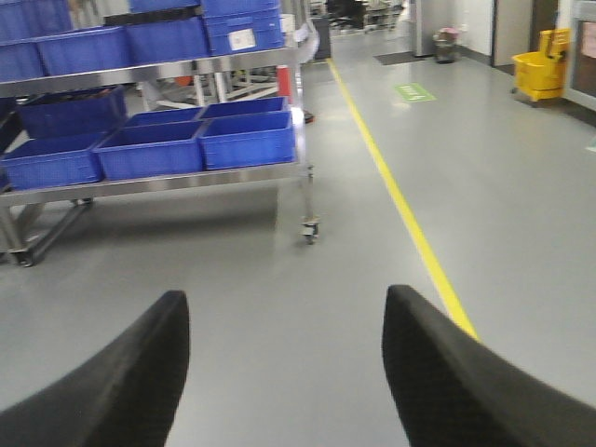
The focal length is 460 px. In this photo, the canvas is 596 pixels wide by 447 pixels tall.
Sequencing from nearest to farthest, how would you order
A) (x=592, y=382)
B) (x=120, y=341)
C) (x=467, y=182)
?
(x=120, y=341) < (x=592, y=382) < (x=467, y=182)

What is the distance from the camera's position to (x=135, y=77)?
74.15 inches

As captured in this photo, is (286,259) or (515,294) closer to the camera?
(515,294)

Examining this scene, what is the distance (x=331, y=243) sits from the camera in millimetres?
2150

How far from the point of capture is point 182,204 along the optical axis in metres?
2.770

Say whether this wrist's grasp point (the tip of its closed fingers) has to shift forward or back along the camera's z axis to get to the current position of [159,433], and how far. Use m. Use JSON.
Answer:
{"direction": "back", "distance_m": 0.024}

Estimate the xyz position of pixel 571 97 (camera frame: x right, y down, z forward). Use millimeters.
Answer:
(1999, -755, 3271)

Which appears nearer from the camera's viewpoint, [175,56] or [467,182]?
[175,56]

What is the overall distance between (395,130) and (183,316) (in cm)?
355.2

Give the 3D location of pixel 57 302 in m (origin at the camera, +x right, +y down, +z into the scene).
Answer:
(-0.982, 0.418, 2.002)

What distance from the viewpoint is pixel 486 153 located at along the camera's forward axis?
2.892m

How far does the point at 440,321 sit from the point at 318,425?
1.327 metres

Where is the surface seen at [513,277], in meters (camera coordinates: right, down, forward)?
(0.861, 0.278, 1.768)

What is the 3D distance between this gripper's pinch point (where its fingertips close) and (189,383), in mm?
1501

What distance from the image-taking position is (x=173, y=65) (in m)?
1.884

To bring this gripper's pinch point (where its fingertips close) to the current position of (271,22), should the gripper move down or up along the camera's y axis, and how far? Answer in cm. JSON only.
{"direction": "up", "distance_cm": 80.3}

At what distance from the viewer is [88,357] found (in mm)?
1655

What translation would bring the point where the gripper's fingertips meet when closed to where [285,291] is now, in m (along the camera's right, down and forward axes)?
(-0.004, 0.321, 1.737)

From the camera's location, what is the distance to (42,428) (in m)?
0.063

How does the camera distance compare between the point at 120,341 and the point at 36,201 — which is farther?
the point at 36,201

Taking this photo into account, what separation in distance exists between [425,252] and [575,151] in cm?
145.0

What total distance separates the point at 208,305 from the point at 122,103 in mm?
1377

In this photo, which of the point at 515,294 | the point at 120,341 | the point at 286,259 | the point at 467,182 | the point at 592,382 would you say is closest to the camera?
the point at 120,341

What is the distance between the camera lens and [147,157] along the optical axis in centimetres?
209.4

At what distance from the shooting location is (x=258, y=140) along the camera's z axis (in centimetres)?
205.5

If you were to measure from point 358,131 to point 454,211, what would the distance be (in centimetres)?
147.1

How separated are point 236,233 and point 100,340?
0.837 m
